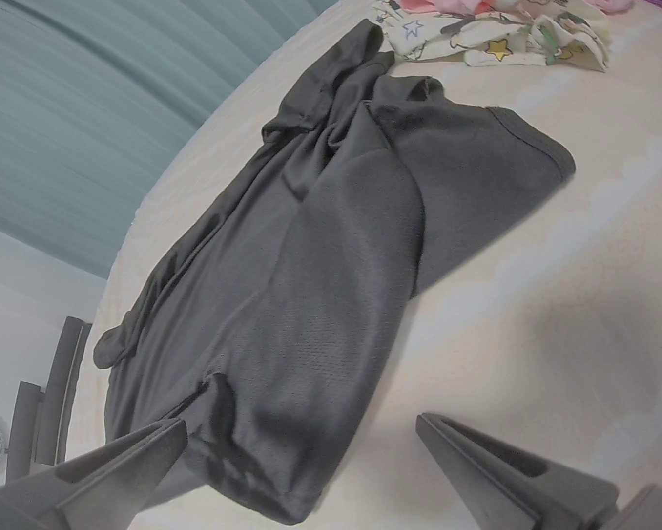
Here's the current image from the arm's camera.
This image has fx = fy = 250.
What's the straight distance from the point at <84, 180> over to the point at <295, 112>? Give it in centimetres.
191.1 cm
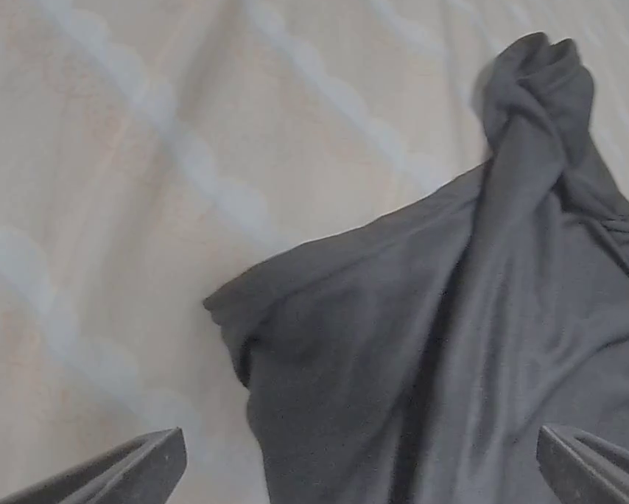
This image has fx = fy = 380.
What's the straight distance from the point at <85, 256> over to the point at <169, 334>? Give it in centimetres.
3.9 cm
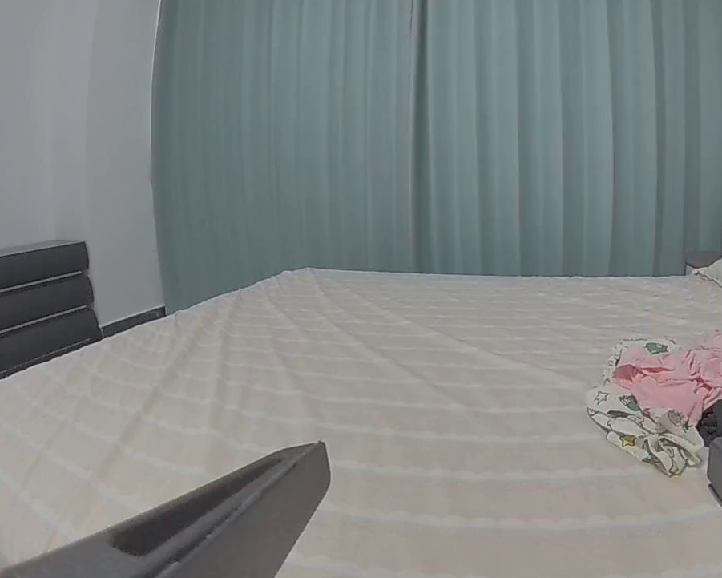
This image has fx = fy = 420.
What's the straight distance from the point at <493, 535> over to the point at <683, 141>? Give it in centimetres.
181.6 cm
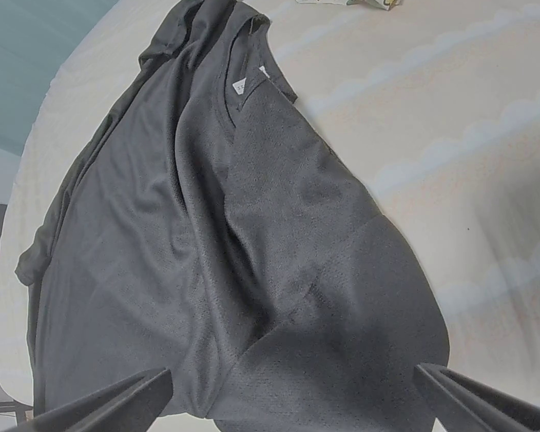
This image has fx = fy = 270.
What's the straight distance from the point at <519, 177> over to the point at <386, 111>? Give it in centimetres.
8.9 cm
